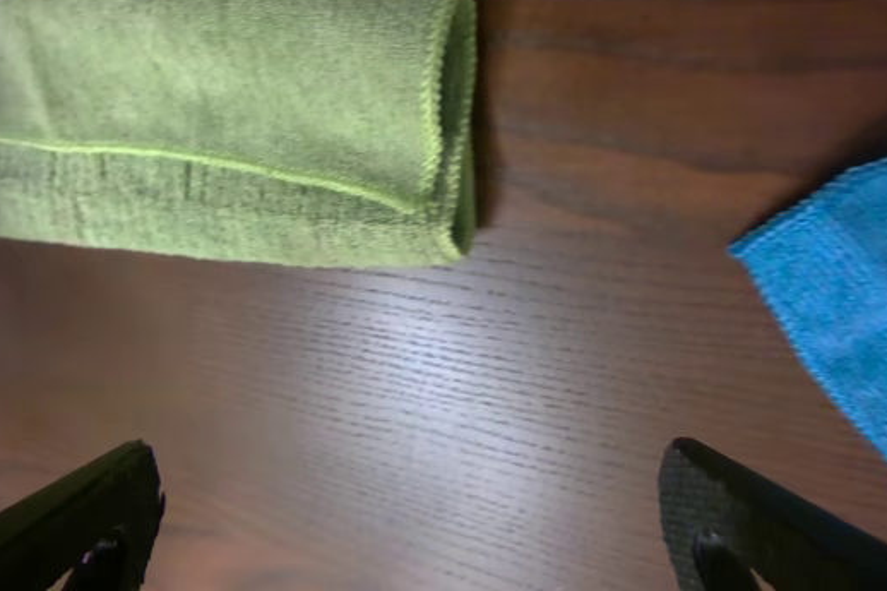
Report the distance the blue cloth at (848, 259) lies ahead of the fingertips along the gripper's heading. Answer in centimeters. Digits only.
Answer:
5.8
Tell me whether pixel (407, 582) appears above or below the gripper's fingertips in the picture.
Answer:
below
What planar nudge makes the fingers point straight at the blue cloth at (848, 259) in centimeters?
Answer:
right 11.3 / up 1.8
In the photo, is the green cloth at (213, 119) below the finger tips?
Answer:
no
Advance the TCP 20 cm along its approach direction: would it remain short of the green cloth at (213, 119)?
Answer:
no
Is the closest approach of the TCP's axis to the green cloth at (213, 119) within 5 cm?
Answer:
no
